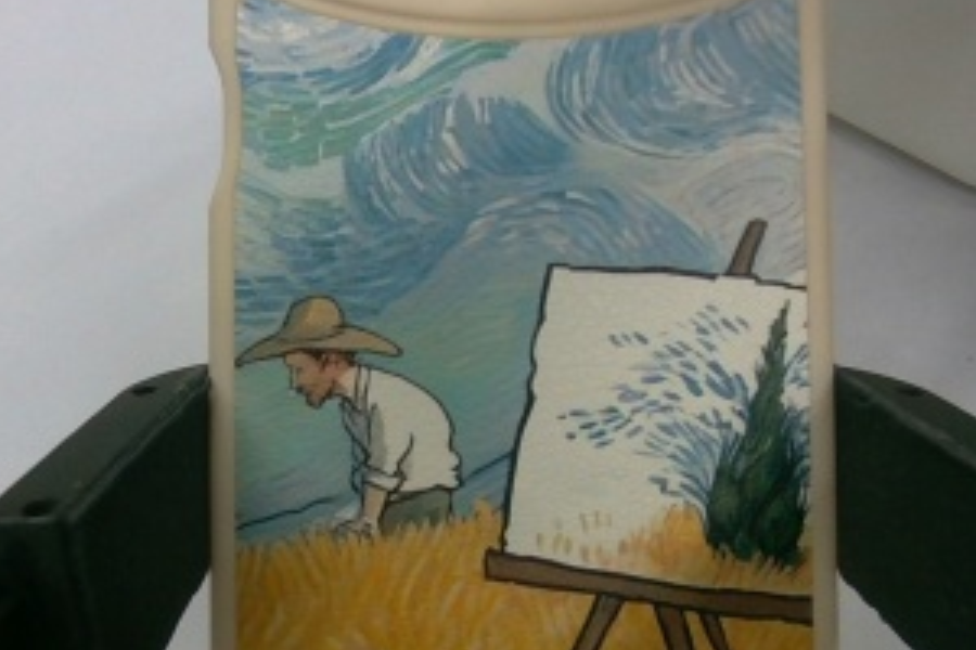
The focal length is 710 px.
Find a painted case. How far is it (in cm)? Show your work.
Location: (525, 437)
Opposite edges: (213, 349), (827, 349)
Size in pixels = 827 - 213 = 614 px
Real size: about 7.1 cm
Depth = focal length * real size / size in pixels = 710 * 7.1 / 614 = 8.2 cm
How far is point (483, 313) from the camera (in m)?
0.081
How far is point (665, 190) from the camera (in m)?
0.081
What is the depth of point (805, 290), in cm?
8.1
